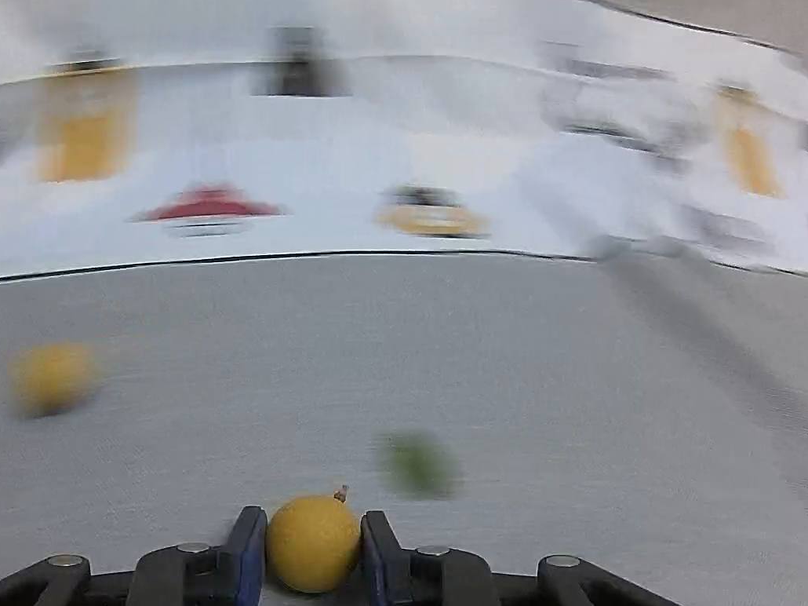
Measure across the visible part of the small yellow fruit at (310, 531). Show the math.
Real size ~ 2.3 cm
Opposite edges: (304, 496), (322, 592)
Apparent size = sqrt((322 - 304)**2 + (592 - 496)**2) = 98 px
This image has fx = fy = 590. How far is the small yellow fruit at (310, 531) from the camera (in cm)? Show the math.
Depth = focal length * real size / apparent size = 590 * 2.3 / 98 = 13.8 cm
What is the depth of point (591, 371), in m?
0.232
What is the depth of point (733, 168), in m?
0.429
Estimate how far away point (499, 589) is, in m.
0.091
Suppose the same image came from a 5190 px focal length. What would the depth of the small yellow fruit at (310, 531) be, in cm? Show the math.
Depth = focal length * real size / apparent size = 5190 * 2.3 / 98 = 121.8 cm
